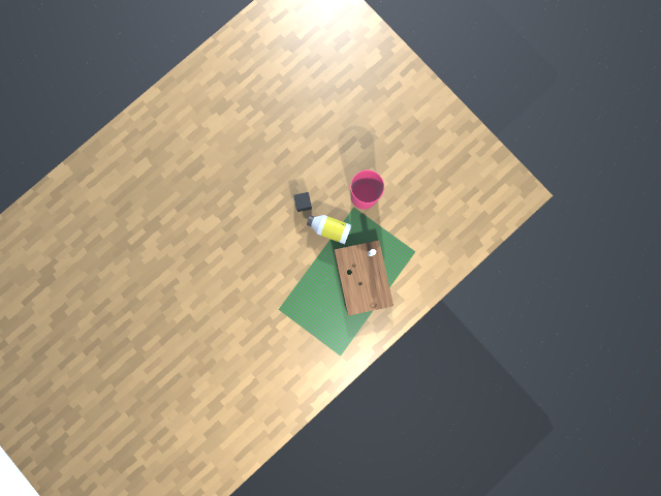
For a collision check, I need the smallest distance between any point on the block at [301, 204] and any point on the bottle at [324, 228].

21 millimetres

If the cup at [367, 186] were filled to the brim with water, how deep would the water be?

108 millimetres

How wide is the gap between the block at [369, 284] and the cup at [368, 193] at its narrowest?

96 millimetres

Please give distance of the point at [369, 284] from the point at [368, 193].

262 millimetres

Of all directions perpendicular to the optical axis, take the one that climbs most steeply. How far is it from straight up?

86°

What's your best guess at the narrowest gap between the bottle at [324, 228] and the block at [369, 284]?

9 millimetres

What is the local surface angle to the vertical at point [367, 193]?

90°

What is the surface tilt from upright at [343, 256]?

90°

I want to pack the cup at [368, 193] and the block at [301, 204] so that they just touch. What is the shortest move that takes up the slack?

113 millimetres

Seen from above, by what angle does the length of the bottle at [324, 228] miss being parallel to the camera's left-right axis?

20°

